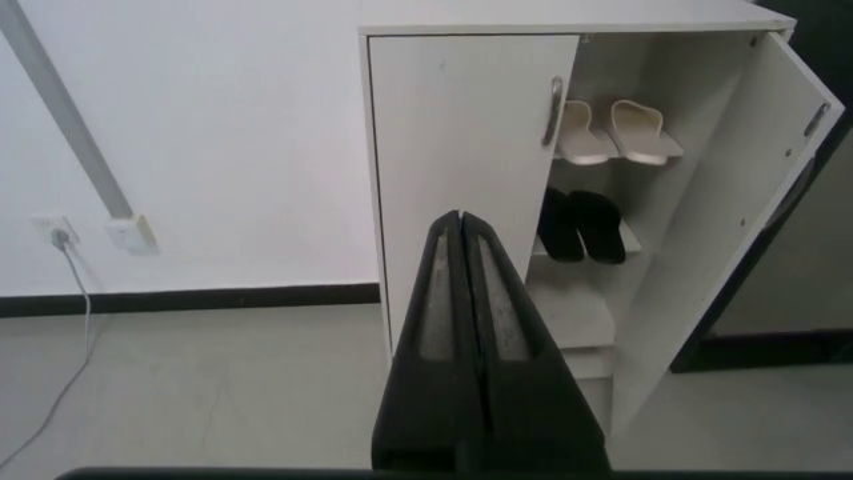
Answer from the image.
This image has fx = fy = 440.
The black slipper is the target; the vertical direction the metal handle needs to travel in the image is down.
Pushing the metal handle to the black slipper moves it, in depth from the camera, farther
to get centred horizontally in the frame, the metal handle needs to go left.
